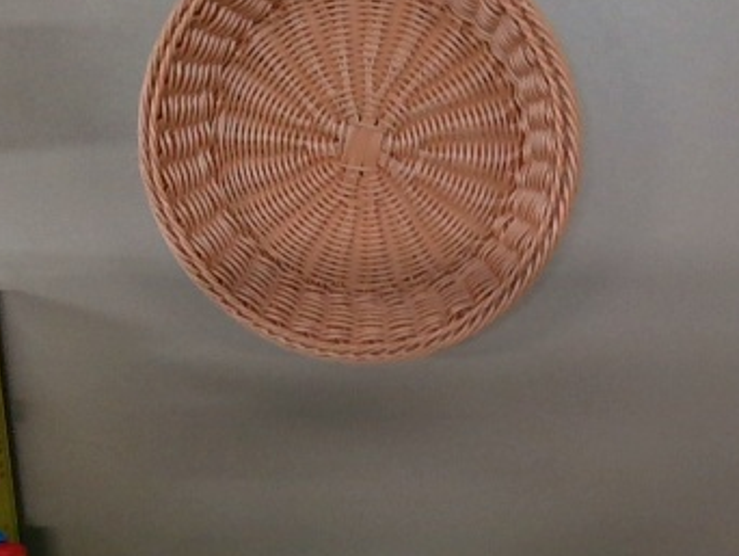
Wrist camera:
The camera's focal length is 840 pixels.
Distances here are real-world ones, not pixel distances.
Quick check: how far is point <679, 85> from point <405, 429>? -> 33.1 cm
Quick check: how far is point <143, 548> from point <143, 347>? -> 17.9 cm
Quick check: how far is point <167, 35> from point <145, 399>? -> 28.5 cm
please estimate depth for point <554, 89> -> 53.9 cm
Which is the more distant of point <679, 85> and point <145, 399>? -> point <145, 399>
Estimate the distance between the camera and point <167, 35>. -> 55.7 cm
